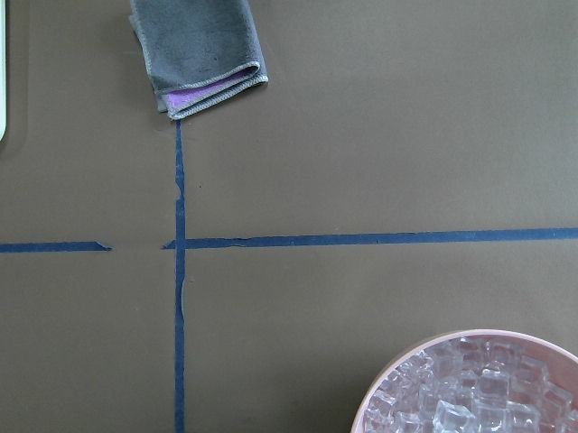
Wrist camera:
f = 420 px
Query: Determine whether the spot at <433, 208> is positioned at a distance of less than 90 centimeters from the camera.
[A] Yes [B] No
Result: [A]
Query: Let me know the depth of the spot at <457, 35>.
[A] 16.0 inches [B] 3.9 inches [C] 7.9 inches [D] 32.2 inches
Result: [A]
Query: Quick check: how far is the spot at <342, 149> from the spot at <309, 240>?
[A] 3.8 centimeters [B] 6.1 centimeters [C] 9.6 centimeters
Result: [C]
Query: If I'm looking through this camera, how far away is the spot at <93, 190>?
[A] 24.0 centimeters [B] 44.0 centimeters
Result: [B]
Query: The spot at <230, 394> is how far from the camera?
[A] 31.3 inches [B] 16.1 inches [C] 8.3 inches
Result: [B]
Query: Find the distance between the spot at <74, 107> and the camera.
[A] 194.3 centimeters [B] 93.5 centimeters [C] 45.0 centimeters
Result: [C]
